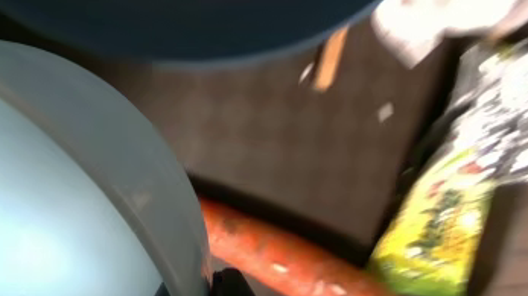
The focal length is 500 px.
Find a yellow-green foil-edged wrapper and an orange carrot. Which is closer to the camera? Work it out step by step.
Yellow-green foil-edged wrapper: pixel (422, 261), depth ≈ 24.4 cm
Orange carrot: pixel (333, 290), depth ≈ 21.0 cm
Depths: 21.0 < 24.4
Answer: orange carrot
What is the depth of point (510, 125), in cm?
22.7
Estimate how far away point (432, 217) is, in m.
0.238
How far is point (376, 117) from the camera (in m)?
0.227
